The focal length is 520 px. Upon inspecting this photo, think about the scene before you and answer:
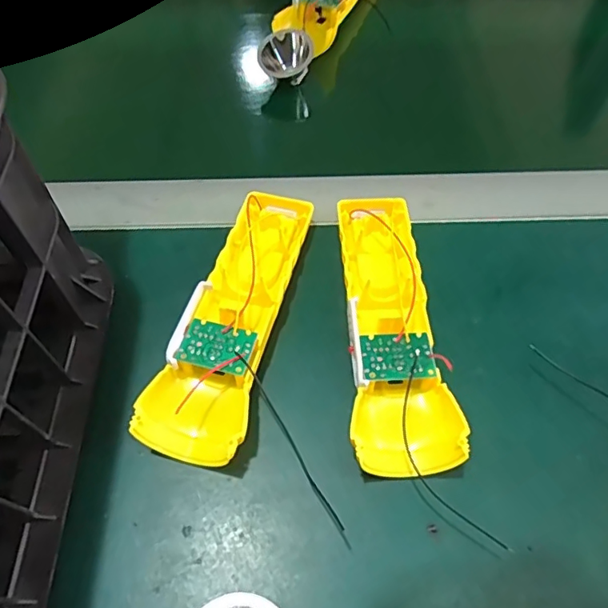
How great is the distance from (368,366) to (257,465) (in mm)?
73

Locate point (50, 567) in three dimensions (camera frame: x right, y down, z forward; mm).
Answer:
(-109, 113, 222)

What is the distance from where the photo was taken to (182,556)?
0.232 meters

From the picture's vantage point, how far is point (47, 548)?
0.742 ft

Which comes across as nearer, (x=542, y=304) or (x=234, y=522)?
(x=234, y=522)

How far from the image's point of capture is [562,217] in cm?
33.4

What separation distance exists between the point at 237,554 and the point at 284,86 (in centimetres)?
34.7

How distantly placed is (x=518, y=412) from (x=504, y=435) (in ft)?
0.054

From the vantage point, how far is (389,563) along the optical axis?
9.20 inches

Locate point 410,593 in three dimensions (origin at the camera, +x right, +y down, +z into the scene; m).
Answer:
(0.047, 0.127, 0.228)

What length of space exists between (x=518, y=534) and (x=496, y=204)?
0.670ft

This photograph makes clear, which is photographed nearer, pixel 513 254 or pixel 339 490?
pixel 339 490

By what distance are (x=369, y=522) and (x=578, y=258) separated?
20.2 centimetres

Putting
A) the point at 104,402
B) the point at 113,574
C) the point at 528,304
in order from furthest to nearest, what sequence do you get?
1. the point at 528,304
2. the point at 104,402
3. the point at 113,574

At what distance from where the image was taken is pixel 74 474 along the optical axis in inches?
9.61

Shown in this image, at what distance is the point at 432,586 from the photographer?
229 millimetres

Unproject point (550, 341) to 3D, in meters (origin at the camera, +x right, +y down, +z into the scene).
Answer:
(0.137, 0.021, 0.288)

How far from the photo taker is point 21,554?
22.5cm

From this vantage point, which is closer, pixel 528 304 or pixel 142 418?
pixel 142 418

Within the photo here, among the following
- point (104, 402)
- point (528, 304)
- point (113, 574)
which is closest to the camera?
point (113, 574)

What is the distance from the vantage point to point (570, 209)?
1.106ft

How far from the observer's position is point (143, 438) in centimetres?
24.2
